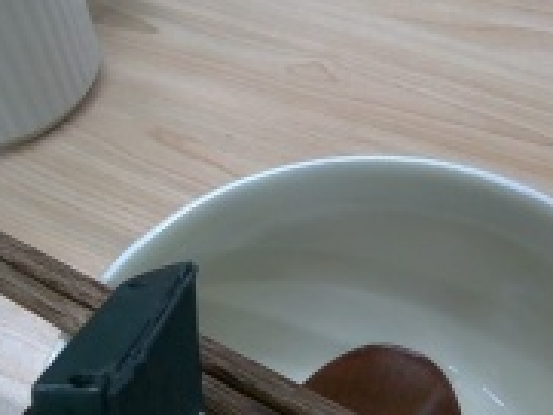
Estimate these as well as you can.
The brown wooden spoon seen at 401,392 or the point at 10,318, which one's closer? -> The brown wooden spoon seen at 401,392 is in front.
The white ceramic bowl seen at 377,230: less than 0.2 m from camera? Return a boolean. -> true
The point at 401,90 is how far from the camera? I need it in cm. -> Close to 26.6 cm.
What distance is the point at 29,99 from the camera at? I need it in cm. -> 24.5 cm or so.
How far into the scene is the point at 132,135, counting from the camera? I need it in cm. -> About 25.8 cm from the camera.
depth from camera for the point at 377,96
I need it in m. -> Roughly 0.265 m from the viewpoint.
